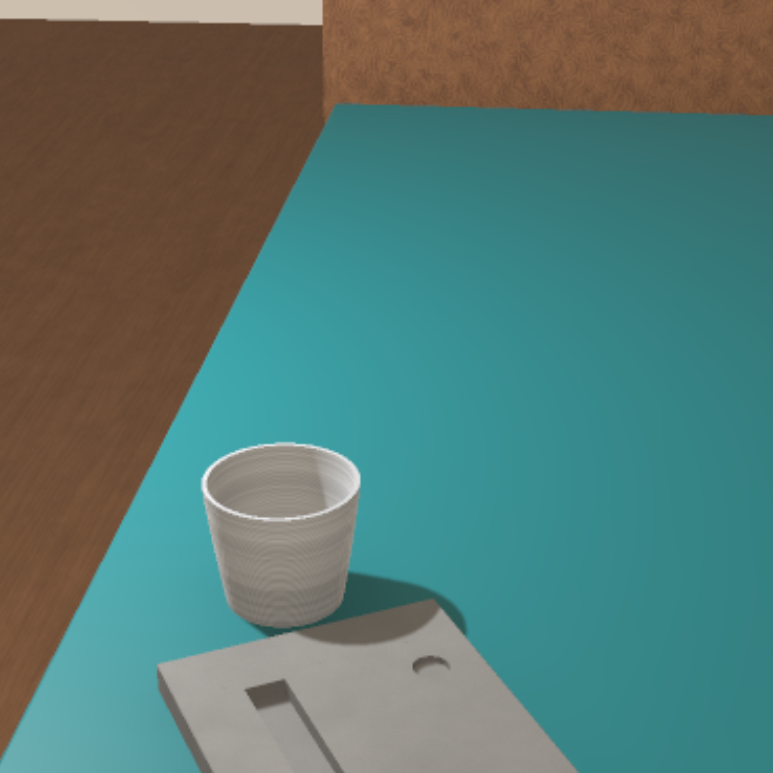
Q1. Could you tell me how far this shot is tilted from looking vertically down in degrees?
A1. 64

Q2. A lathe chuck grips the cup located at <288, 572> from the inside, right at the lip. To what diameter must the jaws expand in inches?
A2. 3

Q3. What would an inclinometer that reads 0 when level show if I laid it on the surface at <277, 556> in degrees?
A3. 83

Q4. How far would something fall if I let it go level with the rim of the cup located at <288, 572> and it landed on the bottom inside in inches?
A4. 2

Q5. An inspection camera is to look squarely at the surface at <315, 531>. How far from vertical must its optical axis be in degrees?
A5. 84

